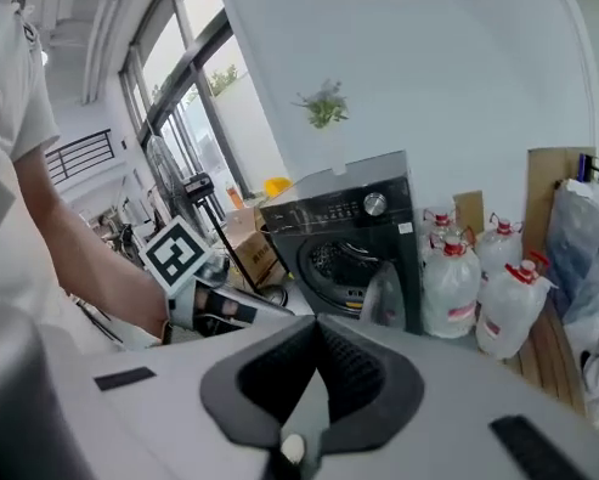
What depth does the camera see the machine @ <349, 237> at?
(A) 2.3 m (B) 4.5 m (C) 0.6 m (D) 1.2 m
C
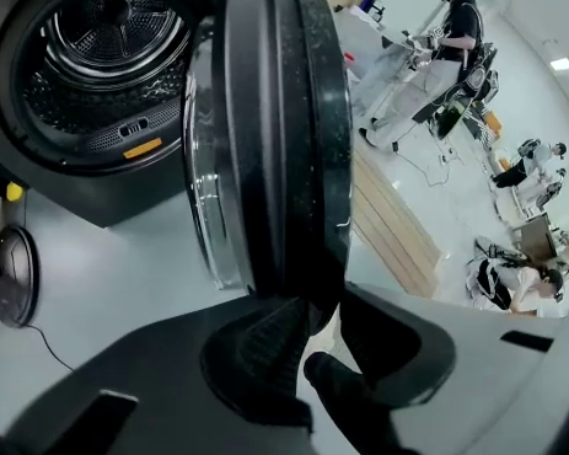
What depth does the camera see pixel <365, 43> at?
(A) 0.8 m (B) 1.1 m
A
